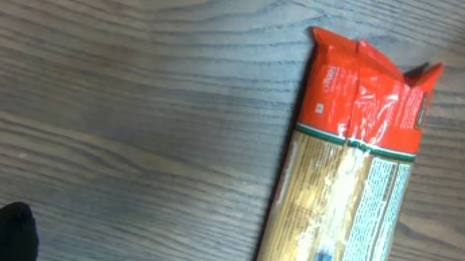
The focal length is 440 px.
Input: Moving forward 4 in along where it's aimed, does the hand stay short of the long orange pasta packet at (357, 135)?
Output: yes
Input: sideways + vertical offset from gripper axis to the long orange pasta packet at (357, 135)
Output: Move the gripper 62 mm right and 82 mm down.
